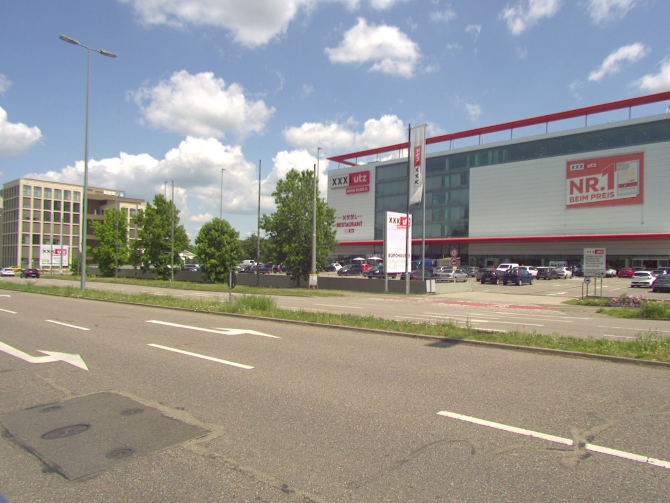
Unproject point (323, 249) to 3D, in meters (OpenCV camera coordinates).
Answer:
(-0.96, -0.14, 38.21)

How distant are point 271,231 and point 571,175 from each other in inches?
2418

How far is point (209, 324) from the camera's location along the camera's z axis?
1152 centimetres

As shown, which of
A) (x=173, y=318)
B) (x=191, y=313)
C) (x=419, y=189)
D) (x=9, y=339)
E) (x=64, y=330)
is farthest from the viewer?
(x=419, y=189)

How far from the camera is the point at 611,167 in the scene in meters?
74.8

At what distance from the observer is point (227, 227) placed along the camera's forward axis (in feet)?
161

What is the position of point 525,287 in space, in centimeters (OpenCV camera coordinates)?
(1767, 324, 4240)

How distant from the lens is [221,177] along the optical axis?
5936 cm

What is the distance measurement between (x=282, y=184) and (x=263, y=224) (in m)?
3.73

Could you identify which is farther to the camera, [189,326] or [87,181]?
[87,181]

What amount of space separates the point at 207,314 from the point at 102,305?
676cm

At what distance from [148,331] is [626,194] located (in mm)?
81463

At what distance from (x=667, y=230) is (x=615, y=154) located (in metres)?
14.4

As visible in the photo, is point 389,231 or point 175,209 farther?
point 175,209

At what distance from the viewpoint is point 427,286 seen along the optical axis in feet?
123

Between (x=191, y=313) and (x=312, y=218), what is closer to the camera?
(x=191, y=313)

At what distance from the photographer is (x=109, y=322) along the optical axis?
12.3m

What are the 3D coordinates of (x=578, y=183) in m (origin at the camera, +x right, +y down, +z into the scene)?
(41.67, -11.31, 78.04)

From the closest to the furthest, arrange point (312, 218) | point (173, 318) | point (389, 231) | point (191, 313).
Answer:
point (173, 318)
point (191, 313)
point (389, 231)
point (312, 218)

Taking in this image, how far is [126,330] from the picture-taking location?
416 inches

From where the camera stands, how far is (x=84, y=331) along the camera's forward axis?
10.6 meters

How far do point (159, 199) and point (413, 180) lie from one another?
38469mm

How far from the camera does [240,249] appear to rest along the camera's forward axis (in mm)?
49733
